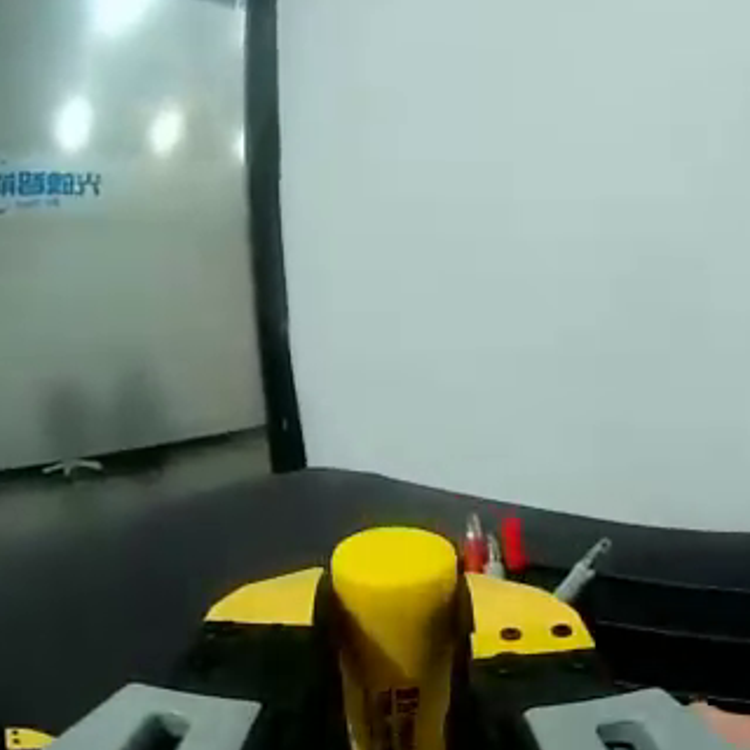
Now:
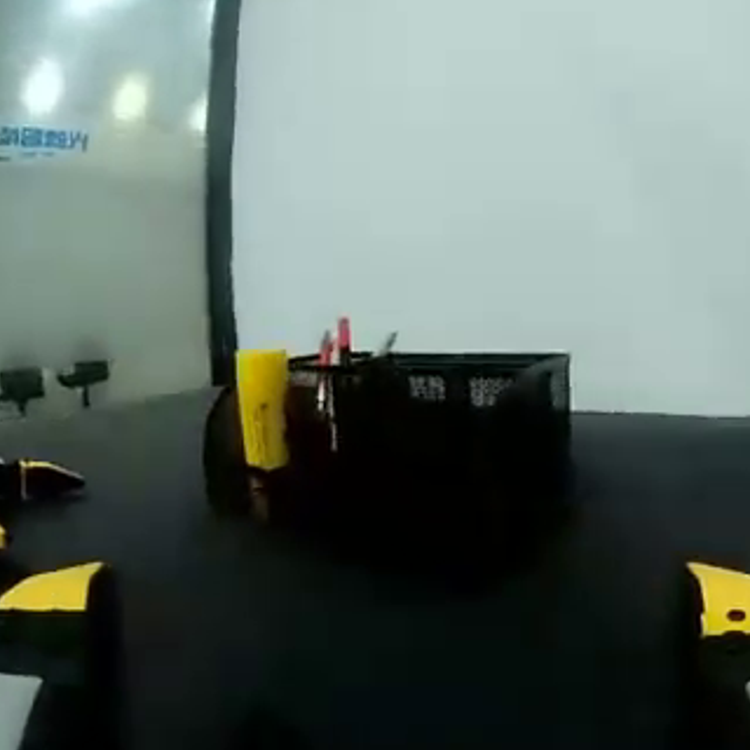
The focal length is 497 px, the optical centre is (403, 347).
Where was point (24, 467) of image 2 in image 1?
[10, 746]
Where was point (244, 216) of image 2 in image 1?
[301, 266]
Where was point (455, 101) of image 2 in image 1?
[582, 117]
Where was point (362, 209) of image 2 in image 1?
[458, 262]
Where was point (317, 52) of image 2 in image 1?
[379, 59]
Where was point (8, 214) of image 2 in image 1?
[8, 279]
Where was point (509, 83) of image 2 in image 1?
[657, 92]
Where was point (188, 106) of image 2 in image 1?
[223, 134]
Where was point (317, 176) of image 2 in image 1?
[393, 218]
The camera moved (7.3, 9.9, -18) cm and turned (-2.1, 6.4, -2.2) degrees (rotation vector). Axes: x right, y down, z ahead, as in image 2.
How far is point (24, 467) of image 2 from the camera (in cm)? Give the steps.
In image 1: (10, 746)
Lens distortion: too large to triangulate
Estimated depth ≈ 29.2 cm
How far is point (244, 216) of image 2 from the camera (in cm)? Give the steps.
In image 1: (301, 266)
Lens distortion: too large to triangulate
Estimated depth ≈ 101.1 cm
